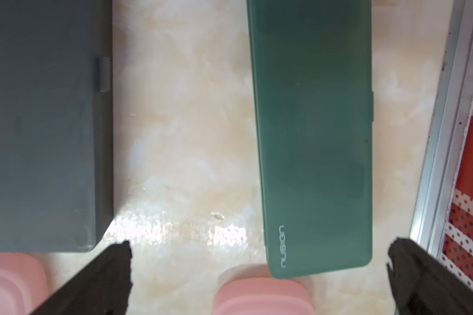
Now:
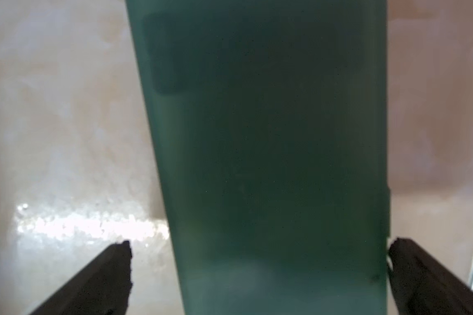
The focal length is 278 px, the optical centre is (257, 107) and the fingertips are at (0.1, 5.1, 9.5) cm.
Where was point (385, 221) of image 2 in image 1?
[370, 111]
